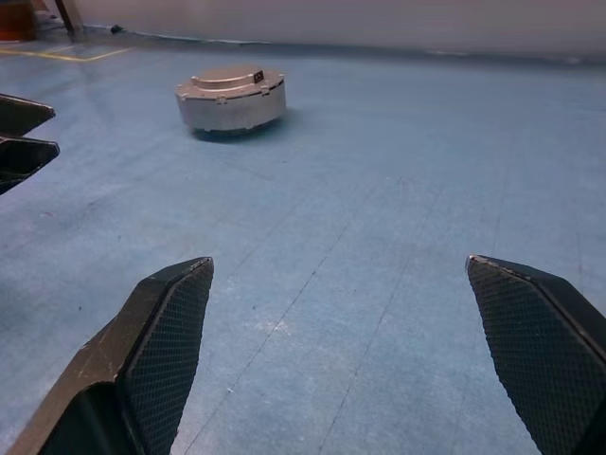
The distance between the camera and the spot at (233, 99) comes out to 12.5 inches.
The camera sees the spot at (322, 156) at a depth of 12.5 inches.
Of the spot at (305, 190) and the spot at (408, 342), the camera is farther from the spot at (305, 190).
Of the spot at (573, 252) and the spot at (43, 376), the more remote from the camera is the spot at (573, 252).
